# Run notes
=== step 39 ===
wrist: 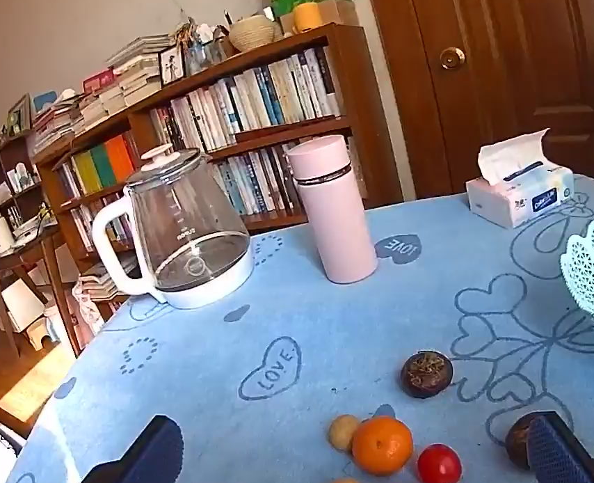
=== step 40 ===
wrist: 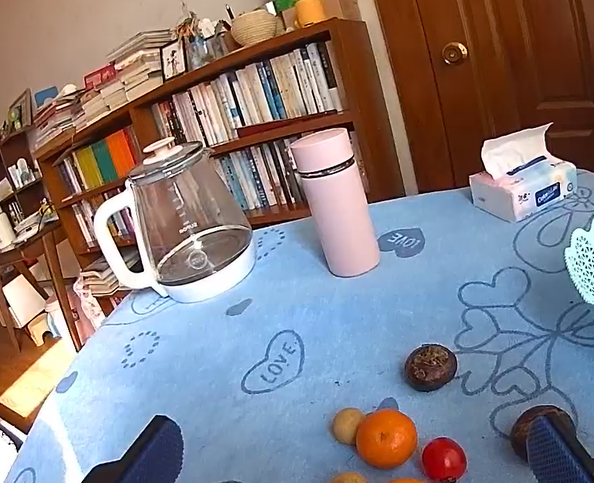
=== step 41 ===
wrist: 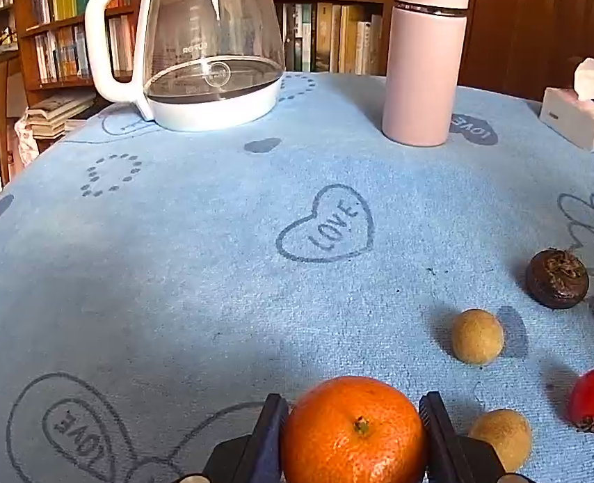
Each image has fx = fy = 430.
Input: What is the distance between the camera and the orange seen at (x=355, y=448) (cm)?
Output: Approximately 8.8cm.
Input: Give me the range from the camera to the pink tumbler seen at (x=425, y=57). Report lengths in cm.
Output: The depth is 32.7cm.
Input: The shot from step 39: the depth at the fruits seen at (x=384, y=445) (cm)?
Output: Estimated at 23.9cm.
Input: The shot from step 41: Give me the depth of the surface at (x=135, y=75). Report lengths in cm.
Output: Roughly 39.8cm.
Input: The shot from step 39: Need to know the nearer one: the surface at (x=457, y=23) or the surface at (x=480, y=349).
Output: the surface at (x=480, y=349)
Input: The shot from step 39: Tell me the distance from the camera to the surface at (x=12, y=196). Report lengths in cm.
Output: I'd estimate 222.4cm.
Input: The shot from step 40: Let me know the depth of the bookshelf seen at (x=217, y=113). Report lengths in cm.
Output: About 137.8cm.
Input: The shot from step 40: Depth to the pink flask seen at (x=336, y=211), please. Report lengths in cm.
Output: Maybe 46.5cm.
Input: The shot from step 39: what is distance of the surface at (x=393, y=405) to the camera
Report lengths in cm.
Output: 30.4cm from the camera.
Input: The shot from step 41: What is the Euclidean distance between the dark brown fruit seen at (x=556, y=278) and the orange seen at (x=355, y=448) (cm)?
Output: It comes to 17.9cm.
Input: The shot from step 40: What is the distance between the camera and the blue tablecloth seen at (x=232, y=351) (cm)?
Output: 42.1cm.
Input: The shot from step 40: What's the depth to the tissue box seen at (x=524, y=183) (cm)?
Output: Approximately 47.5cm.
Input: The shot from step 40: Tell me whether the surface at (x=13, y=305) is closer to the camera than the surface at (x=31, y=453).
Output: nope
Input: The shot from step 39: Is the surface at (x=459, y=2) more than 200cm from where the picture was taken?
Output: nope
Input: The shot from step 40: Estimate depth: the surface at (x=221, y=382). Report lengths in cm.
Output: Its depth is about 38.4cm.
